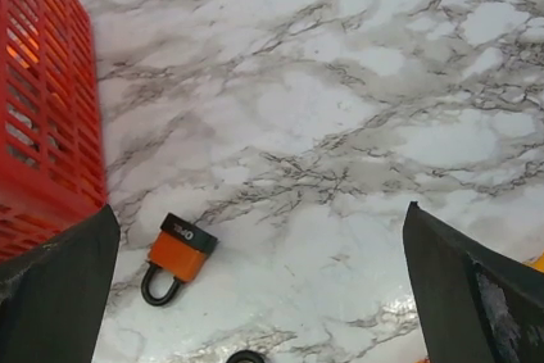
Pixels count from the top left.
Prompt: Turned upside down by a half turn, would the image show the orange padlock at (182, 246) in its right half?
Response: yes

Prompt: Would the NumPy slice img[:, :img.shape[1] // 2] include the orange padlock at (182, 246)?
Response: yes

